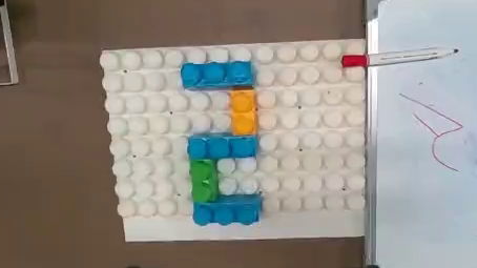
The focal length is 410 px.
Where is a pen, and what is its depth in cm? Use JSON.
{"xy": [420, 54], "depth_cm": 57.0}
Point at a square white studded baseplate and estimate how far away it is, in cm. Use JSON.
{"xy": [309, 168], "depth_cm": 59.6}
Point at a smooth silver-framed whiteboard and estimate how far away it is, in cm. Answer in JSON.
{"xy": [468, 126], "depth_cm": 58.8}
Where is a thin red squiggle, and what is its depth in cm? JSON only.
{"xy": [405, 96], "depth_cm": 58.2}
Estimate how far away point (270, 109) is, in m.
0.585
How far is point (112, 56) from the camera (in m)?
0.573
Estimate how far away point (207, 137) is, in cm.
56.5
